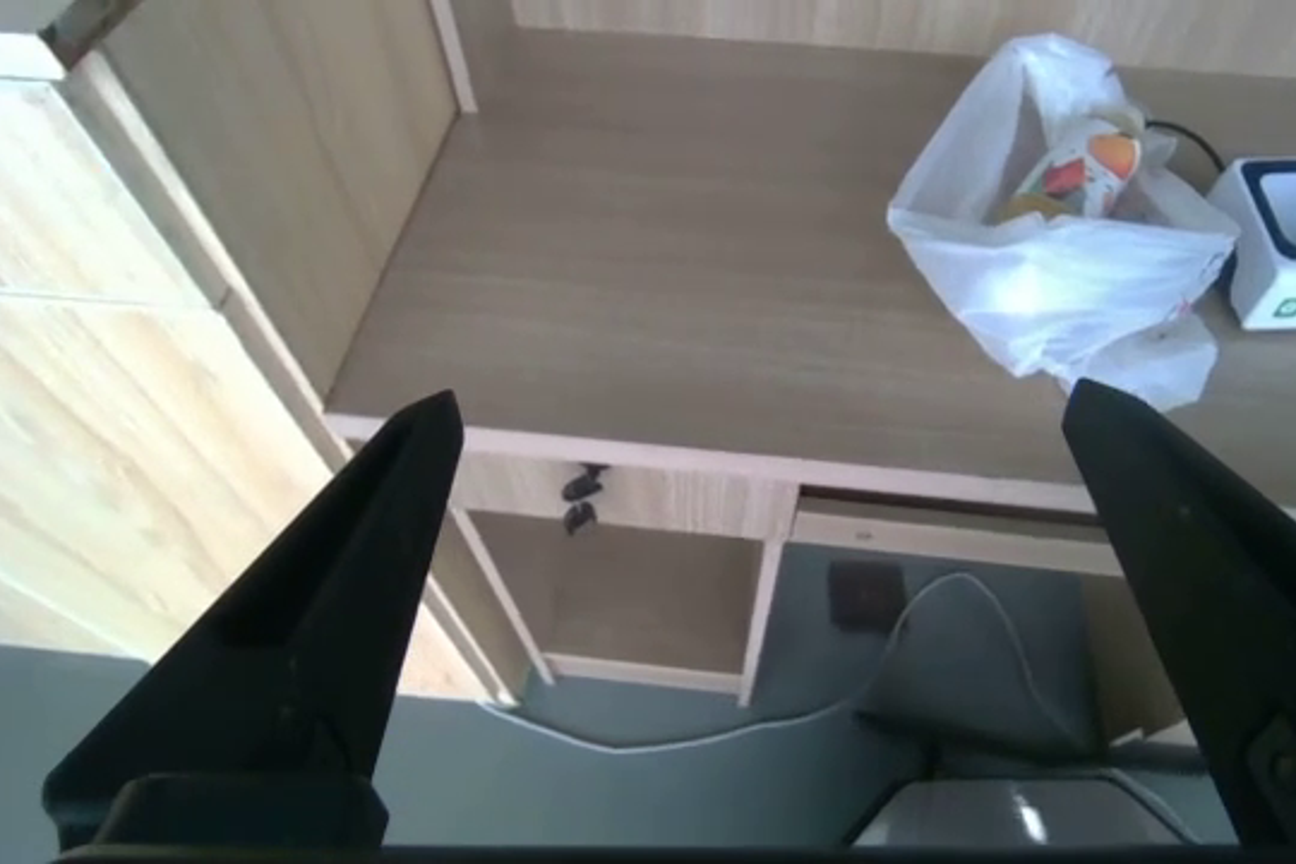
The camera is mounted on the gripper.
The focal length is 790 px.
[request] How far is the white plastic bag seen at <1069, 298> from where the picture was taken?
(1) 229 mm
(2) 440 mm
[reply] 2
